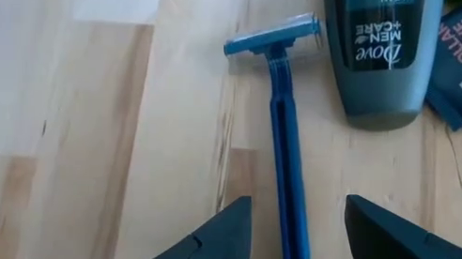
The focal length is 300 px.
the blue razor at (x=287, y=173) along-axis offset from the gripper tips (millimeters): 17
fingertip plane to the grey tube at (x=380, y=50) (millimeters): 19
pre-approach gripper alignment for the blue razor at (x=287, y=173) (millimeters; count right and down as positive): [-5, -5]
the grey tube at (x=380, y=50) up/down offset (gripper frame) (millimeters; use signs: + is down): -52
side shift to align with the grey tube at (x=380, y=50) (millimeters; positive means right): +27
